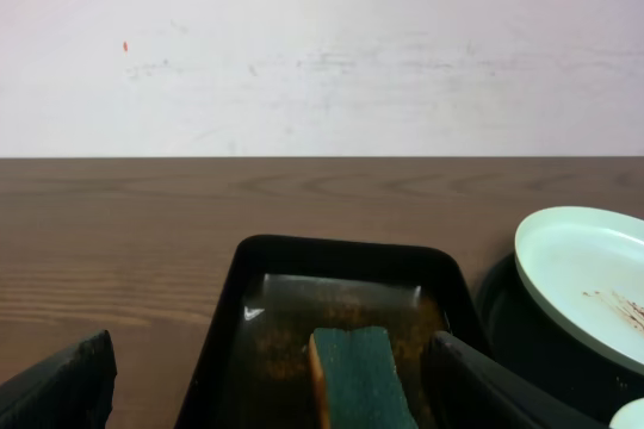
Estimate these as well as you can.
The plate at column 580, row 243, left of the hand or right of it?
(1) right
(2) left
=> (1) right
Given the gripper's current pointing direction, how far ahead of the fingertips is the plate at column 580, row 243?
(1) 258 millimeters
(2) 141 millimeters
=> (1) 258 millimeters
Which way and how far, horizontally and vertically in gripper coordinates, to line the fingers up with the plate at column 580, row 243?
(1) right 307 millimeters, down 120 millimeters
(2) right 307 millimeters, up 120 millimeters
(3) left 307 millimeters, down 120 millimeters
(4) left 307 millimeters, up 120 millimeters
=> (1) right 307 millimeters, down 120 millimeters
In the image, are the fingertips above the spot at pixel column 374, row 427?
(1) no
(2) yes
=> (2) yes
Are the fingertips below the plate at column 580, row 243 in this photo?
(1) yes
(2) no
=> (1) yes
